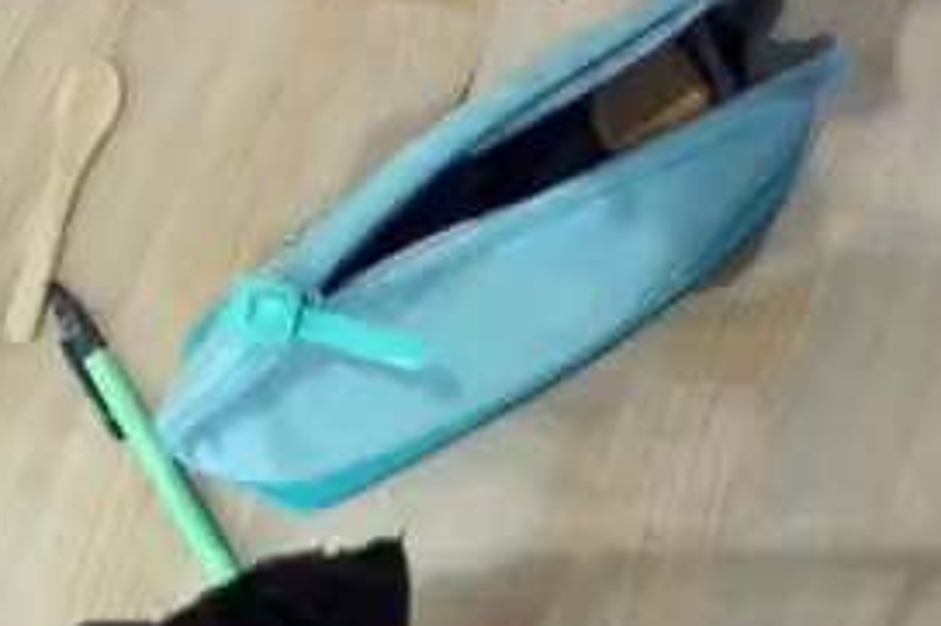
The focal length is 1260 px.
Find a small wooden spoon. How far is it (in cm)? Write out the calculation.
Position in the image: (88, 98)
Edges: (34, 338), (95, 65)
Span in the image = √((95 − 34)² + (338 − 65)²) = 280 px
Actual span ≈ 10.7 cm
Depth = focal length × actual span / span in the image = 1260 × 10.7 / 280 = 48.1 cm
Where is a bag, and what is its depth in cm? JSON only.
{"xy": [427, 309], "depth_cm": 35.3}
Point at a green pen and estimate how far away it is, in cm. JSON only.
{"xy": [88, 351], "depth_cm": 45.3}
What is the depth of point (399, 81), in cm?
45.4
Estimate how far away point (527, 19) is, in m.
0.448
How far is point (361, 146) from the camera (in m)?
0.453
